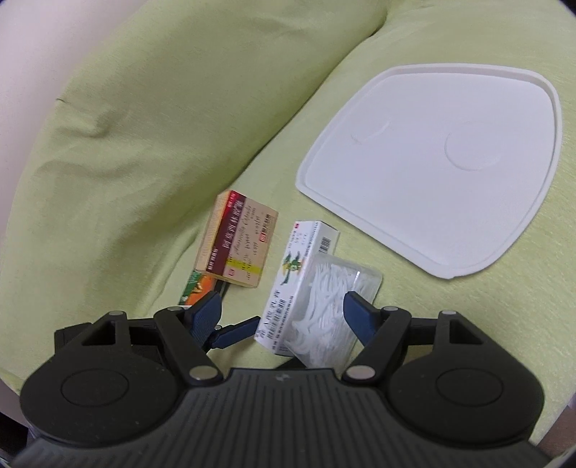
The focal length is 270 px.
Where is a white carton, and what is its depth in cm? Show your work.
Location: (310, 238)
Endpoints: (273, 351), (319, 221)
Size in pixels = √((319 - 273)² + (351 - 221)²) = 138 px
Actual size ≈ 11.6 cm
Depth = focal length × actual size / size in pixels = 270 × 11.6 / 138 = 22.7 cm
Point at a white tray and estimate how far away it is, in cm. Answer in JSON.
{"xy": [439, 160], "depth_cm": 18.6}
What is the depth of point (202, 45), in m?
0.393
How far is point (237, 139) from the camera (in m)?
0.492
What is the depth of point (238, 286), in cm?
32.1
